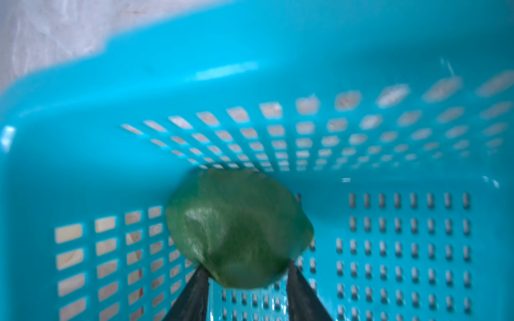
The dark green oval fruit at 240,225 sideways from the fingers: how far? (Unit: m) 0.006 m to the left, more or less.
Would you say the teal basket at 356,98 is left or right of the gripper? The answer is right.
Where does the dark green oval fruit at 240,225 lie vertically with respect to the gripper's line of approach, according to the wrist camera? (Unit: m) Go 0.024 m up.
